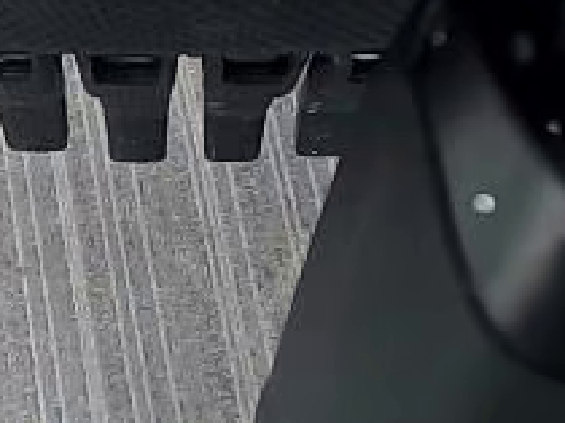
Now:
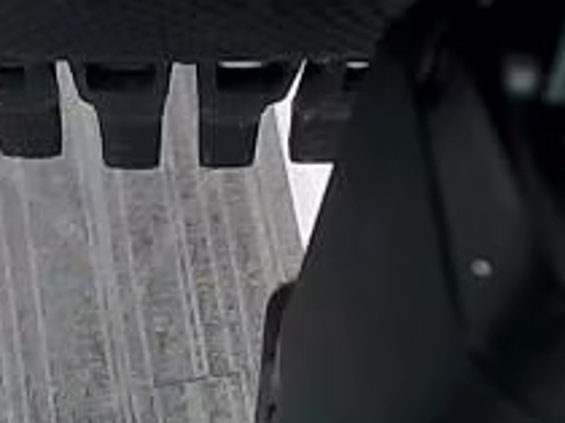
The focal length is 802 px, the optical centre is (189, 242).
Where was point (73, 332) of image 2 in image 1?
[203, 371]
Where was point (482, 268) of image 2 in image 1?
on the gripper
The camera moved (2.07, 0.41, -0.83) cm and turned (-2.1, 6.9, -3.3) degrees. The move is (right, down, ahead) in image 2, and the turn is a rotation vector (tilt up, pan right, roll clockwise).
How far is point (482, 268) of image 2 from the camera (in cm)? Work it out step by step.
Same point in image 1: it moves with the camera, so can't triangulate
Depth ~ 5.0 cm
